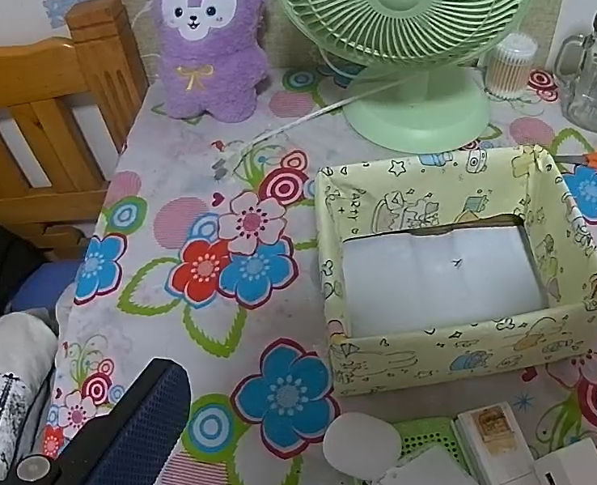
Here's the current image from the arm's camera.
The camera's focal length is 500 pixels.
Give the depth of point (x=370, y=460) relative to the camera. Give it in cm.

32.0

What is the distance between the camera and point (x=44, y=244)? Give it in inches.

36.0

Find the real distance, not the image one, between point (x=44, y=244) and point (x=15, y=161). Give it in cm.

19.5

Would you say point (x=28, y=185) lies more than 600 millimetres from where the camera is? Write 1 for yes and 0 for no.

1

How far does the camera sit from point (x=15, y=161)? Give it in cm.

78.3

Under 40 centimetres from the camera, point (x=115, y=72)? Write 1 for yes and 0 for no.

0

